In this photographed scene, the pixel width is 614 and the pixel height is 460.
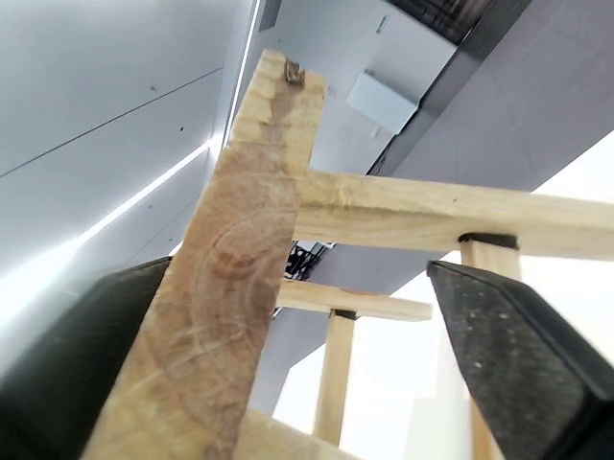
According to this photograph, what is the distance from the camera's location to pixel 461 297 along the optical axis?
82 millimetres

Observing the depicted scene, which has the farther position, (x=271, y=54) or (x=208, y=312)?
(x=271, y=54)

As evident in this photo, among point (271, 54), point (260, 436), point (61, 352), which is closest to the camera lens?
point (61, 352)

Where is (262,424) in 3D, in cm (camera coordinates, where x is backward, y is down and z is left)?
(-8.8, 5.4, 1.3)

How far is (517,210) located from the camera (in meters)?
0.102

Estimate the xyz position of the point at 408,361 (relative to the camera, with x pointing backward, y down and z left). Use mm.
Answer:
(-362, 143, -127)

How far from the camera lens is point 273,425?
0.091 meters

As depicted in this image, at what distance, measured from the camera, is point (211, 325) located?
6.1 centimetres

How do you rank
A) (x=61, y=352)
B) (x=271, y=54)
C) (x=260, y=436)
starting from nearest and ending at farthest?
(x=61, y=352)
(x=260, y=436)
(x=271, y=54)

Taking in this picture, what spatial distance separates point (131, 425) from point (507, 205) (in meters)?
0.123

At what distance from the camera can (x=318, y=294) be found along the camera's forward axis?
21.2 centimetres

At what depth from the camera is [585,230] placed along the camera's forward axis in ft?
0.337

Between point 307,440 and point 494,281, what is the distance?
0.074m

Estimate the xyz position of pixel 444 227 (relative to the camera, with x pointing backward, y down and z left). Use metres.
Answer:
(-0.102, -0.007, -0.049)

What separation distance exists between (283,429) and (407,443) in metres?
0.270

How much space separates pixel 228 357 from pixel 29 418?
3.2cm

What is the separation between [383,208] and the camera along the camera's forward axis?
0.314 ft

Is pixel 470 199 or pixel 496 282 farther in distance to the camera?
pixel 470 199

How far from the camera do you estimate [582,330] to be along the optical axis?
0.654 feet

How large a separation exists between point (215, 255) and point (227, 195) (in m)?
0.018

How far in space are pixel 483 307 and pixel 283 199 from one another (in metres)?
0.058

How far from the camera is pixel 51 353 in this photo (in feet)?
0.168

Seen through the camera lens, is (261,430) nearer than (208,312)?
No
